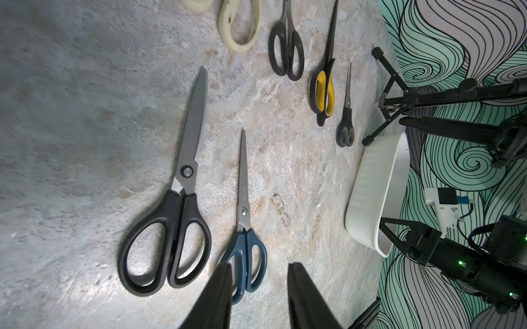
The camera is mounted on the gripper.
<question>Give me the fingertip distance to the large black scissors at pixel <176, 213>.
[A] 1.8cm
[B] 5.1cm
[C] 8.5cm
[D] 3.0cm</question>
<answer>C</answer>
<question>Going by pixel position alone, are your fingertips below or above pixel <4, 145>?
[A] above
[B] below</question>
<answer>B</answer>
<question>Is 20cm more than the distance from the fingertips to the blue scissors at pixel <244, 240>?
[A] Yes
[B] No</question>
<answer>A</answer>
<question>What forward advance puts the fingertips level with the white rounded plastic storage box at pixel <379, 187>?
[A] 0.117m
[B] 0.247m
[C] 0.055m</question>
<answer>B</answer>
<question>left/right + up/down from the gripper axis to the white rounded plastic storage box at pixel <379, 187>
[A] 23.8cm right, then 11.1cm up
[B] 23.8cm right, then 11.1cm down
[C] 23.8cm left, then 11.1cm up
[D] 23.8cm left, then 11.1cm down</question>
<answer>B</answer>
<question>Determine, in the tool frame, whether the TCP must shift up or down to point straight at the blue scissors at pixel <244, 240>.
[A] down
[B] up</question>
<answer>A</answer>
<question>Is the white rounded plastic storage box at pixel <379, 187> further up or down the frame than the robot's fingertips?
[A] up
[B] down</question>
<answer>A</answer>
